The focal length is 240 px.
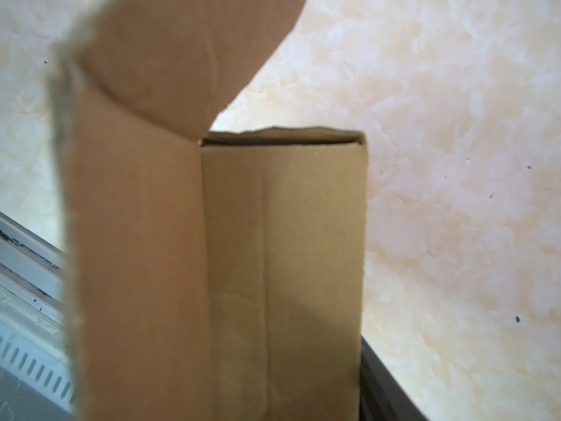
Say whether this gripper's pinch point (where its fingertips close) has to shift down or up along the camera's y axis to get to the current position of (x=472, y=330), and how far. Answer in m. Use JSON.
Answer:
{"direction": "down", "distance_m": 0.058}

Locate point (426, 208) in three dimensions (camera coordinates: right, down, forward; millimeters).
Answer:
(143, -1, 231)

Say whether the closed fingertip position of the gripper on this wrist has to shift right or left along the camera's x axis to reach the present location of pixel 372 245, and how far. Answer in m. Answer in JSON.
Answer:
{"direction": "right", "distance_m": 0.090}

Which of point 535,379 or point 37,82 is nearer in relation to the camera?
point 535,379

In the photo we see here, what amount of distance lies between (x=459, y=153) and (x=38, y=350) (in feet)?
1.56

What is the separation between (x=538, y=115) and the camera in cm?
22.6

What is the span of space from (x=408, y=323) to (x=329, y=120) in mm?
203

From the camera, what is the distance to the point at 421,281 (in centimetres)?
23.1

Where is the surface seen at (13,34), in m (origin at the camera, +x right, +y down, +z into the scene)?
(-0.291, -0.178, 0.255)

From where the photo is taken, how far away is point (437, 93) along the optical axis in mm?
230

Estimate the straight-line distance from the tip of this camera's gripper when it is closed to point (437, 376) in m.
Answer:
0.23

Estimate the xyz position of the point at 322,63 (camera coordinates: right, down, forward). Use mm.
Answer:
(42, -137, 236)

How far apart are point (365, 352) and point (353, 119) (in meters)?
0.21

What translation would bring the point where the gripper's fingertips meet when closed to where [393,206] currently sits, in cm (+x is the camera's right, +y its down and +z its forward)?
(11.1, -5.4, 13.8)

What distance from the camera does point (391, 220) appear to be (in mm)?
233

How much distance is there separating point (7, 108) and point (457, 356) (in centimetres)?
52.7

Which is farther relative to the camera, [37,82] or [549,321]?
[37,82]

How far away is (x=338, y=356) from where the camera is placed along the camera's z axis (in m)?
0.07

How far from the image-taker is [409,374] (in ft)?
0.76

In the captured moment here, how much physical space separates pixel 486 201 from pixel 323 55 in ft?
0.68

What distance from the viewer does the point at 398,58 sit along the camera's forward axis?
9.15 inches

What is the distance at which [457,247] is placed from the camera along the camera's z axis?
9.03 inches

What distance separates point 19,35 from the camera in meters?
0.25

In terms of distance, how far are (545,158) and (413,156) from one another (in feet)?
0.40

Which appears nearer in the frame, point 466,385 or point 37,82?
point 466,385
